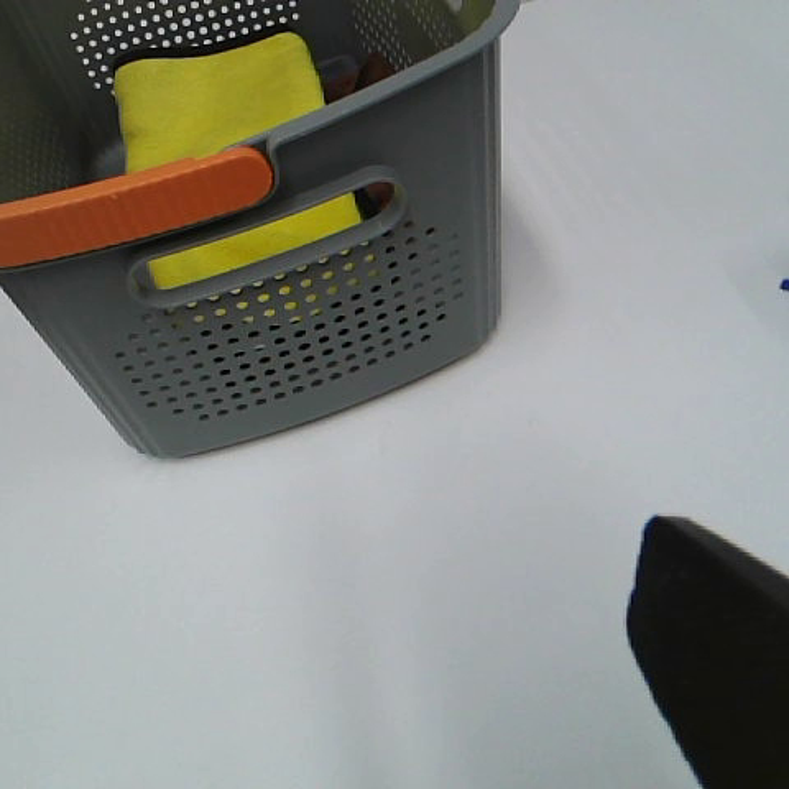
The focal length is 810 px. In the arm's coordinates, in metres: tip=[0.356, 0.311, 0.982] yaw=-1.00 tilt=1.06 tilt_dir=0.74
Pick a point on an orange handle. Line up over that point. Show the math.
Orange handle: pixel (87, 204)
Spot straight below the gripper: below the picture
Error right in the picture ~ -0.096 m
Error up in the picture ~ 0.170 m
Picture right, in the arm's axes = (cos(yaw), sin(yaw)) = (cos(-1.00), sin(-1.00)) = (0.540, -0.841)
Picture up, in the arm's axes = (-sin(yaw), cos(yaw)) = (0.841, 0.540)
Move = error right * picture right + error up * picture up = -0.096 * (0.540, -0.841) + 0.170 * (0.841, 0.540) = (0.091, 0.173) m
Goal = tip + move = (0.356, 0.311) + (0.091, 0.173) = (0.447, 0.484) m
Distance to move = sqrt(0.091**2 + 0.173**2) = 0.195 m
Already lined up (within 0.02 m)? 0.195 >= 0.02, so no
